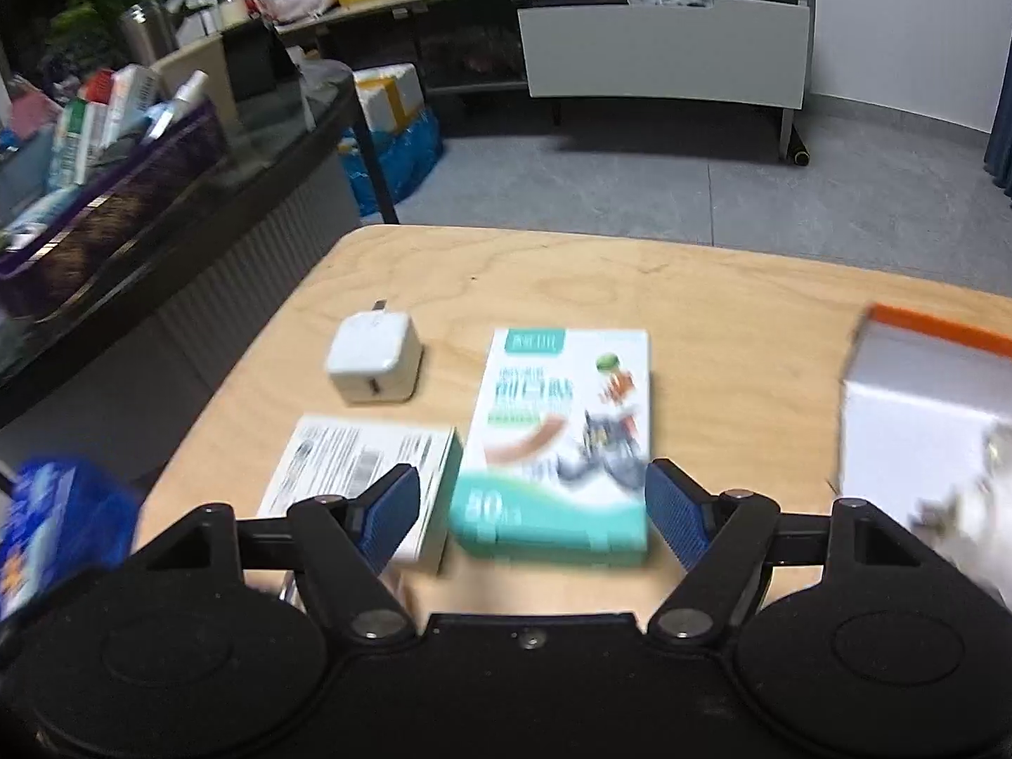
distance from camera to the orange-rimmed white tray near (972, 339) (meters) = 0.175
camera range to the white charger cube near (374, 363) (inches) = 9.5
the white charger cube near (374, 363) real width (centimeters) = 4.8
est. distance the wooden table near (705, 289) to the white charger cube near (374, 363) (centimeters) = 18.3
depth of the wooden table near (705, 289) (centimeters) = 28.5
